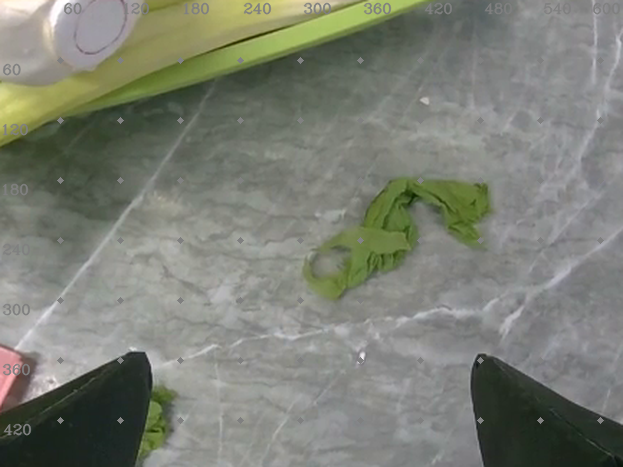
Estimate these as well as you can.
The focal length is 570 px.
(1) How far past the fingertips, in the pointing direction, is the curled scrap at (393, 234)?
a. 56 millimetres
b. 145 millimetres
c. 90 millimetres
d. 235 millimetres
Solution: b. 145 millimetres
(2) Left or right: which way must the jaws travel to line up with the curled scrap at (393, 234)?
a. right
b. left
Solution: a. right
